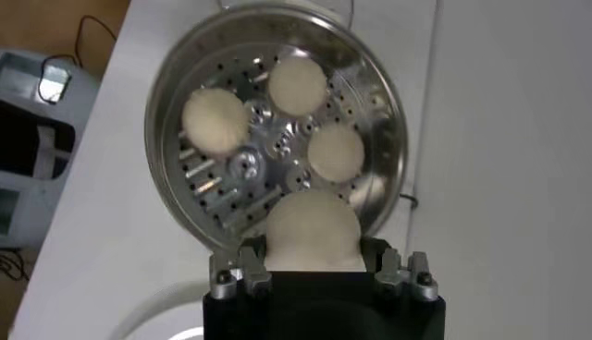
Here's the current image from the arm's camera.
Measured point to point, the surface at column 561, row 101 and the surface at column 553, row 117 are two centimetres apart.
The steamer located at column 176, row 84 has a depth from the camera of thirty-three centimetres.
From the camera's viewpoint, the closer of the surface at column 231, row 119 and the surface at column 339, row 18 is the surface at column 231, row 119.
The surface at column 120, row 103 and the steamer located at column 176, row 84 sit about twenty-one centimetres from each other.
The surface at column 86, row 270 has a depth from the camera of forty-four centimetres.
